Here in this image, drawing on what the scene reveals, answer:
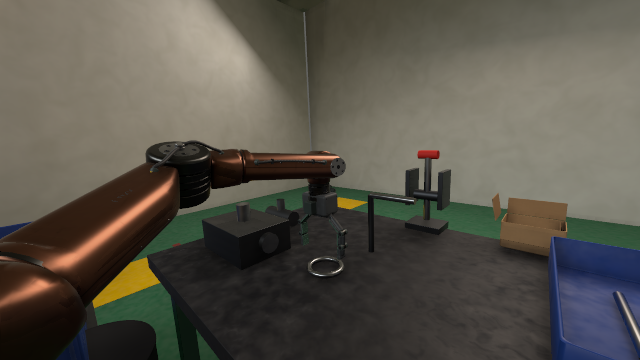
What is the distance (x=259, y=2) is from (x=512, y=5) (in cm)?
441.2

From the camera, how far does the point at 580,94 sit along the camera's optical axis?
313.4 centimetres

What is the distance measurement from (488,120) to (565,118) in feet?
2.810

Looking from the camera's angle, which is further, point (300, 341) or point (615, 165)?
point (615, 165)

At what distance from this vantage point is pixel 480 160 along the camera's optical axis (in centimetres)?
398.8

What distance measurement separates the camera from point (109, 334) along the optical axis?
3.192 ft

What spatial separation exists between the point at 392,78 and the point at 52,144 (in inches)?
209.11

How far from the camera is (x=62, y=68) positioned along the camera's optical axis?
3152 millimetres

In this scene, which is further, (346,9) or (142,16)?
(346,9)

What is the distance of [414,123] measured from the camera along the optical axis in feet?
15.184

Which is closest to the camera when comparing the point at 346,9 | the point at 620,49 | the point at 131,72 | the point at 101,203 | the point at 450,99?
the point at 101,203

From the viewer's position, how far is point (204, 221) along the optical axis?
3.019 feet

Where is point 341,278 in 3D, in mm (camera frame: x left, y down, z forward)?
(-61, 279, 699)

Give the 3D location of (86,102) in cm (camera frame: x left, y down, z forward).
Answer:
(315.8, -104.8, 333.6)

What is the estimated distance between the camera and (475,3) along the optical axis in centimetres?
373.1

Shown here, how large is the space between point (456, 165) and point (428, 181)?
3.758 meters

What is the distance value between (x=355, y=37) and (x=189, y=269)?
222.00 inches

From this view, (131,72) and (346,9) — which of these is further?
(346,9)

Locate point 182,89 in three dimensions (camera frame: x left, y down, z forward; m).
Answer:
(2.321, -1.527, 4.164)

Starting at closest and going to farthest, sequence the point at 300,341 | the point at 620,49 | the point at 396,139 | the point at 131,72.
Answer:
the point at 300,341 → the point at 620,49 → the point at 131,72 → the point at 396,139

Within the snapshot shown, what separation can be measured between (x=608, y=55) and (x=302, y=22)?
5.377m

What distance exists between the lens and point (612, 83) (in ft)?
9.659

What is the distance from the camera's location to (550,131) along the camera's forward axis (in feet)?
11.070
